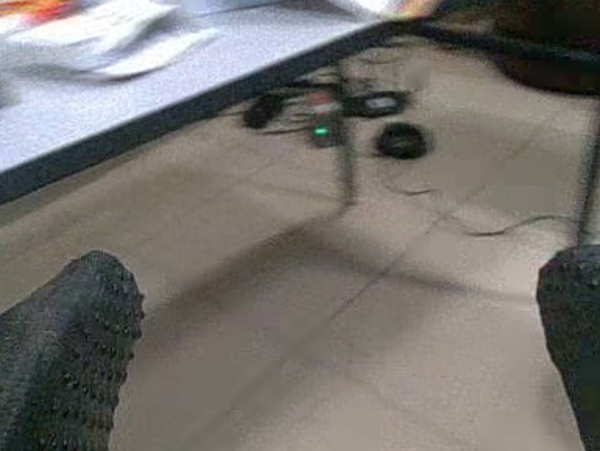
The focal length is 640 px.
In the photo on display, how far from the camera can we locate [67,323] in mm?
75

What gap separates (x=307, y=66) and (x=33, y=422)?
418mm

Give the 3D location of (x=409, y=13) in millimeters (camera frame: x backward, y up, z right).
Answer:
(-495, 164, 84)

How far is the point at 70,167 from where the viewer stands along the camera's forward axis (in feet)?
1.187

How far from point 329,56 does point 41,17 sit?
0.816ft

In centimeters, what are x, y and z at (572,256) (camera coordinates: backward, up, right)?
(-9.7, -0.5, 4.1)

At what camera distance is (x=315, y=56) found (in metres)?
0.459

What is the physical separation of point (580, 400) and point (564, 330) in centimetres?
1.1

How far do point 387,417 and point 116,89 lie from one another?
748 mm

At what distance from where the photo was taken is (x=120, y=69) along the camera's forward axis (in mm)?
440

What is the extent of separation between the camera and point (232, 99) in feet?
1.393

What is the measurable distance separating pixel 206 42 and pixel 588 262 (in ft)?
1.425

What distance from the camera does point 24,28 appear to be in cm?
46.2

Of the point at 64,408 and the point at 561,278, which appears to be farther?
the point at 561,278

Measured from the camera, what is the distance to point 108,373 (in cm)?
8.7

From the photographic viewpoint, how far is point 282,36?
0.480 metres

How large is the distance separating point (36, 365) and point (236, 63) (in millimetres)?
396

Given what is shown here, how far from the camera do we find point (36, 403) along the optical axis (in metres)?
0.065

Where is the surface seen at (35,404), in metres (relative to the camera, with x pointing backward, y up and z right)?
(-0.065, -0.019, -0.027)
